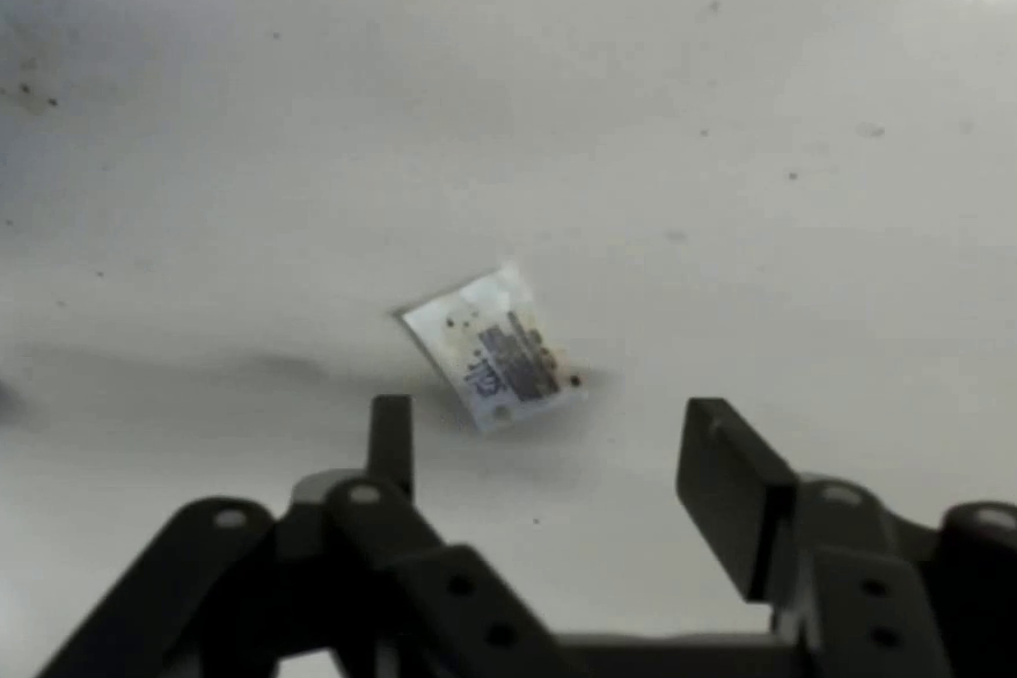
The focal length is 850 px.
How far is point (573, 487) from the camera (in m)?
0.209
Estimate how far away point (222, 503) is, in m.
0.121
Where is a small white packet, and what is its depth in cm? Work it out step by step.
Location: (474, 327)
Opposite edges: (449, 380), (540, 327)
Size in pixels = sqrt((540 - 449)^2 + (380 - 327)^2) = 105 px
Physical size: about 2.4 cm
Depth = focal length * physical size / size in pixels = 850 * 2.4 / 105 = 19.4 cm
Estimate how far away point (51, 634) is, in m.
0.274
